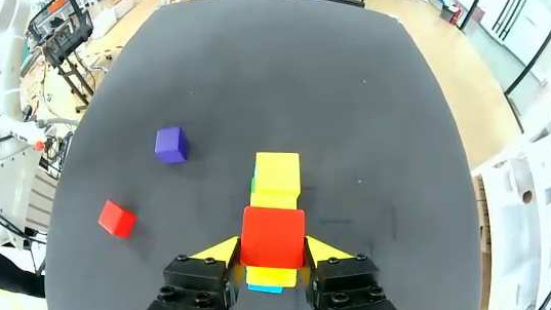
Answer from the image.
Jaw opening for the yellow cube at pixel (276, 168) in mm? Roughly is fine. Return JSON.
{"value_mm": 29}
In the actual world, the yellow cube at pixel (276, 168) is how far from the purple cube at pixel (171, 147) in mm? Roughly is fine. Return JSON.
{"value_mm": 136}
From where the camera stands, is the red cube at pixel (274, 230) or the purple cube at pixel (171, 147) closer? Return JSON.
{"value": "red cube"}
